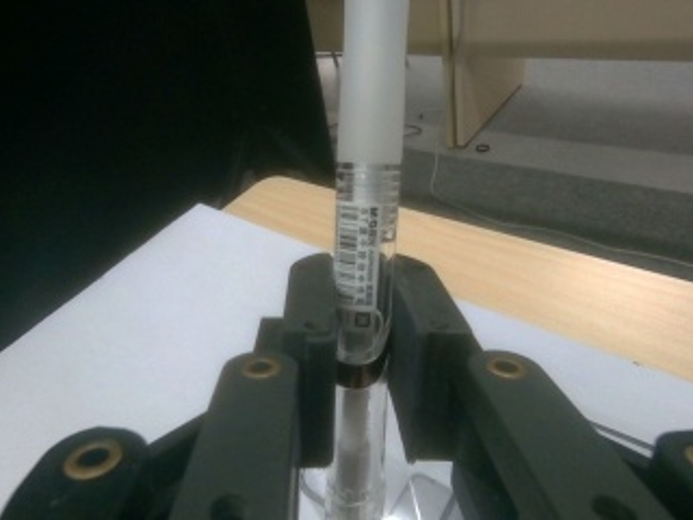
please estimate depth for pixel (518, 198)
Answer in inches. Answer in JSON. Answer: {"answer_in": 58.5}
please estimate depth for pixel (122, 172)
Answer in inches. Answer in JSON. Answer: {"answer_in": 39.5}
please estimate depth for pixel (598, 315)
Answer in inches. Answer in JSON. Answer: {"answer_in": 12.6}
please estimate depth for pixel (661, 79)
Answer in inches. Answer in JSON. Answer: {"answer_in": 73.3}
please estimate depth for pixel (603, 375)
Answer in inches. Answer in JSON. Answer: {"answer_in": 10.5}
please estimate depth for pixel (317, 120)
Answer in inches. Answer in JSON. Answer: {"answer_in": 56.3}
